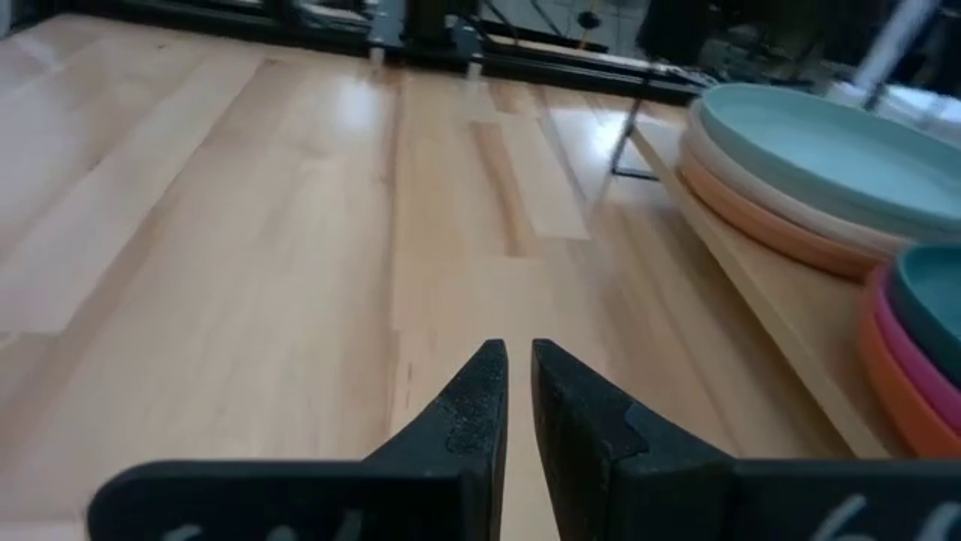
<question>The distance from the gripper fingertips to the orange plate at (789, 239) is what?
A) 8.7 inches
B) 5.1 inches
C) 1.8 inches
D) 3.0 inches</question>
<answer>A</answer>
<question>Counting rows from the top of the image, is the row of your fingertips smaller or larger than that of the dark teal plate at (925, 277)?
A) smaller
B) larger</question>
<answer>B</answer>
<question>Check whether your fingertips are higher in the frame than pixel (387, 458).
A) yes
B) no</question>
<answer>A</answer>
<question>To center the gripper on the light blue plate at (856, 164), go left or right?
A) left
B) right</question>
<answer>B</answer>
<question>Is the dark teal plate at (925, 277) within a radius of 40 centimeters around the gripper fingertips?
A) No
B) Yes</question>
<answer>B</answer>
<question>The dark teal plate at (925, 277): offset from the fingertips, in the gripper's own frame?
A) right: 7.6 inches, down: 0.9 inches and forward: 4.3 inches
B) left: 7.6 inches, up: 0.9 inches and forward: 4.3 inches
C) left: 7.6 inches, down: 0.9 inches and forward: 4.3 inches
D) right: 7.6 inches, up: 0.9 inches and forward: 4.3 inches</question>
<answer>A</answer>
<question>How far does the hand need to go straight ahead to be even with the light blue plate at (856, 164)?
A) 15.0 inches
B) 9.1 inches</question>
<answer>B</answer>
